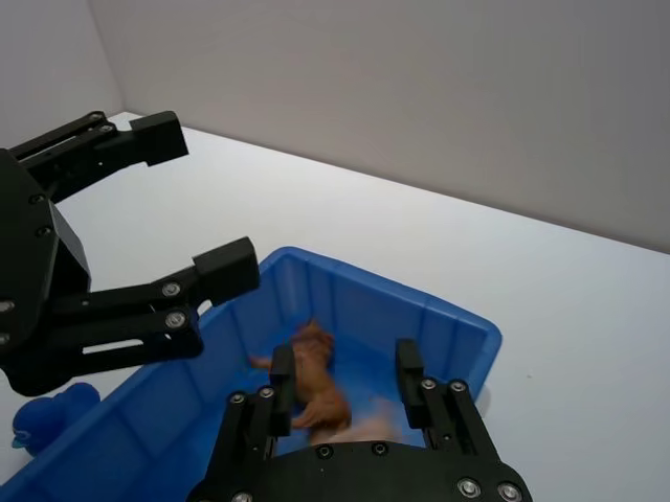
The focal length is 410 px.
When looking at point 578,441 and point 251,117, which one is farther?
point 251,117

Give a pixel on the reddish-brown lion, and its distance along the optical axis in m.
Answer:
(315, 382), 0.288 m

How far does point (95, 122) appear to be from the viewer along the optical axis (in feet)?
0.536

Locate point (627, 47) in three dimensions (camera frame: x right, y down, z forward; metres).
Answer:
(0.255, -0.177, 0.354)

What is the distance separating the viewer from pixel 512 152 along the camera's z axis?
17.86 inches

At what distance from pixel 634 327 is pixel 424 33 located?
0.347 m

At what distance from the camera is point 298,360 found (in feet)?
0.974

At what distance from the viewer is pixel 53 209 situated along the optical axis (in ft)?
0.436

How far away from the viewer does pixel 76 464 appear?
0.717ft

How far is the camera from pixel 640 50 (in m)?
0.350

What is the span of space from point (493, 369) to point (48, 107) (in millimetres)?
754

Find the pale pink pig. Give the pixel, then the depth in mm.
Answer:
[374, 424], 287 mm

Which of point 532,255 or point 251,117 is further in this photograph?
point 251,117

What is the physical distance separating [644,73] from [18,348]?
1.539 feet

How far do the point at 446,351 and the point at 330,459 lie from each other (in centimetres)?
19.8

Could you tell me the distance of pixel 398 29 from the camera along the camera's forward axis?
445 millimetres

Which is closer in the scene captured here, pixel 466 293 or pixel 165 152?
pixel 165 152

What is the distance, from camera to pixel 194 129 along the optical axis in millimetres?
707

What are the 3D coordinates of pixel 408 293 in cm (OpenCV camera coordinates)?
(5.3, 2.9, 28.9)
